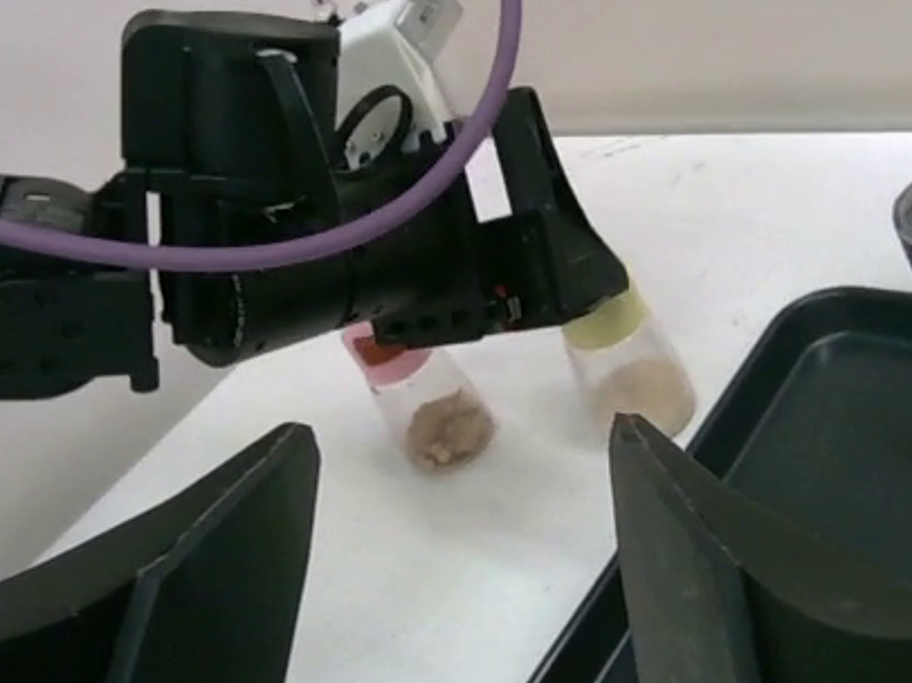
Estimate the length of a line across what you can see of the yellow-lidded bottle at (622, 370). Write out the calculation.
Actual size ≈ 5.7 cm
Opposite edges: (580, 392), (672, 346)
Apparent size = sqrt((672 - 580)^2 + (392 - 346)^2) = 103 px
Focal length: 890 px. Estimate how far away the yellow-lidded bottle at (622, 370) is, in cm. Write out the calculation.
Distance from the camera = focal length * actual size / apparent size = 890 * 5.7 / 103 = 49.3 cm
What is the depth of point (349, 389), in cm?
68.3
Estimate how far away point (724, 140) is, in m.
0.72
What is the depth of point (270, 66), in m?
0.28
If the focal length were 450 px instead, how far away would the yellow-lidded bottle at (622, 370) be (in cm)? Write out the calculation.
Distance from the camera = focal length * actual size / apparent size = 450 * 5.7 / 103 = 24.9 cm
